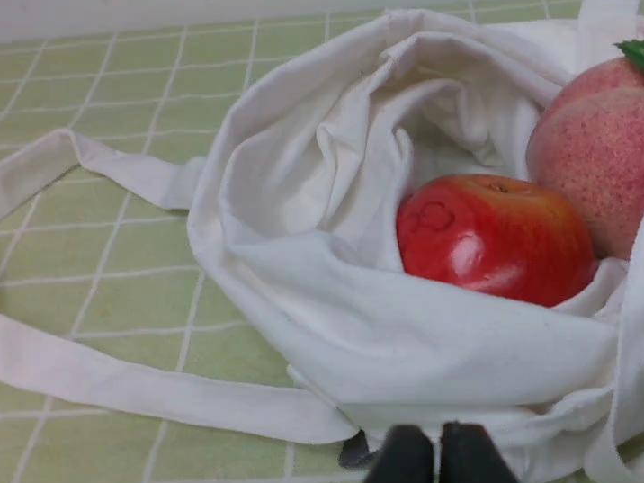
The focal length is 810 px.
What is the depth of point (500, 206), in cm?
26.0
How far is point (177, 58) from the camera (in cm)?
52.8
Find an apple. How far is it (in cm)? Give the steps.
Location: (496, 240)
Opposite edges: (398, 212), (597, 258)
Size in pixels = sqrt((597 - 398)**2 + (258 - 212)**2) = 204 px
Real size ~ 6.9 cm
Depth = focal length * real size / size in pixels = 810 * 6.9 / 204 = 27.4 cm
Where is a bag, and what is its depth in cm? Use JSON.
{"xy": [415, 344], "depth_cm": 23.1}
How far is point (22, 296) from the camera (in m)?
0.359
